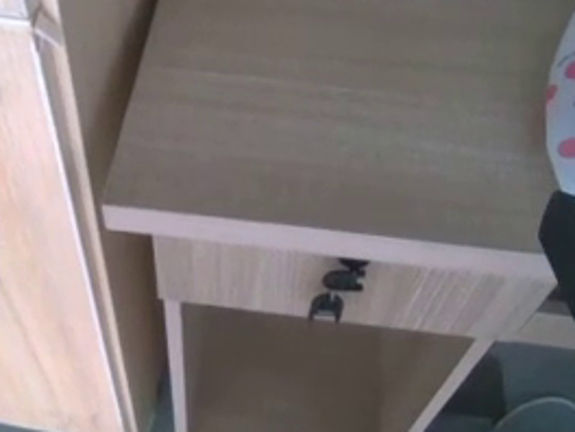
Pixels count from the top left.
Distance (the spot at pixel column 412, row 417, the spot at pixel column 478, row 20) (centimeters): 46
real distance the spot at pixel column 188, row 182 to the spot at pixel column 255, row 337 (centimeters): 64
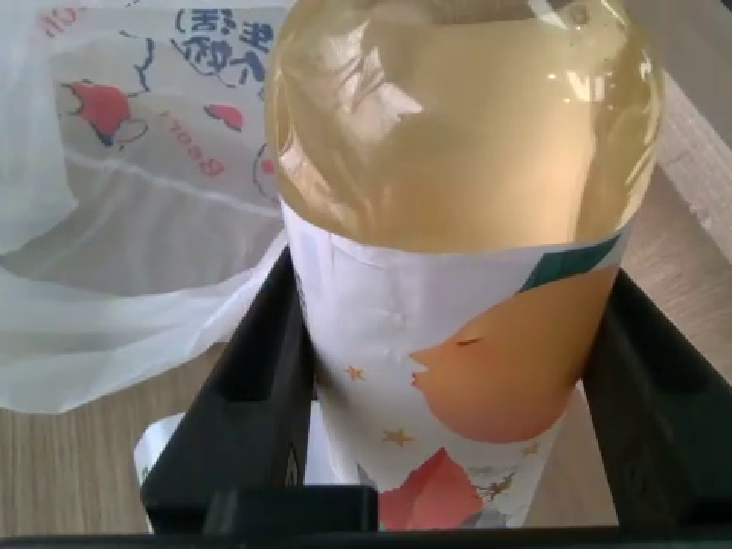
Distance (the spot at pixel column 415, row 368, the spot at pixel column 37, row 465) (centimeters): 28
real distance the spot at pixel column 429, row 484 to the spot at pixel column 112, row 174 (centimeters): 36
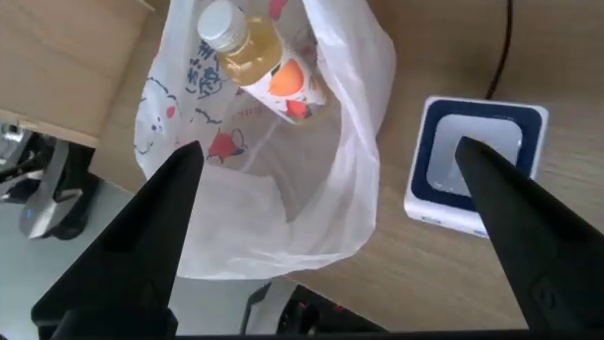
Distance (the spot at pixel column 5, row 180, the spot at pixel column 35, row 196) (centimeters): 14
real distance the spot at pixel column 33, row 51 to the spot at pixel column 250, row 105 (centimeters): 38
